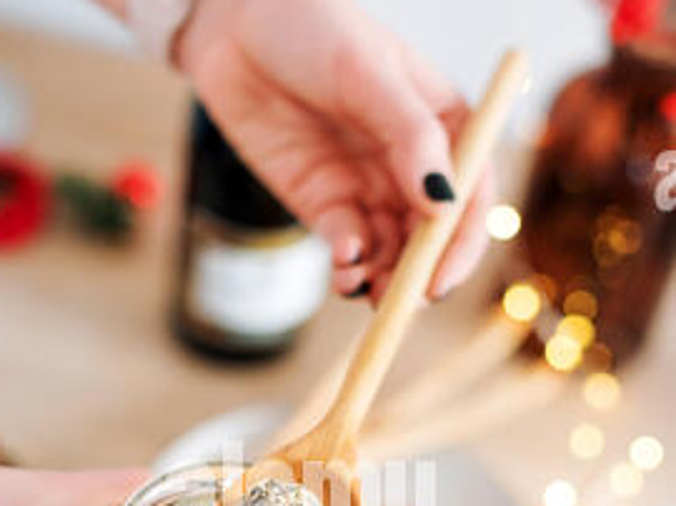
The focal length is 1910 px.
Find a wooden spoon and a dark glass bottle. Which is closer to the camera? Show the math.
Wooden spoon: pixel (364, 382), depth ≈ 64.9 cm
Dark glass bottle: pixel (241, 259), depth ≈ 90.6 cm
Depths: 64.9 < 90.6
Closer to the camera: wooden spoon
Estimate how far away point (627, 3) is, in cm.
88.2
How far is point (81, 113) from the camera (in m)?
1.10
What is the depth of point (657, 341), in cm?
103.6
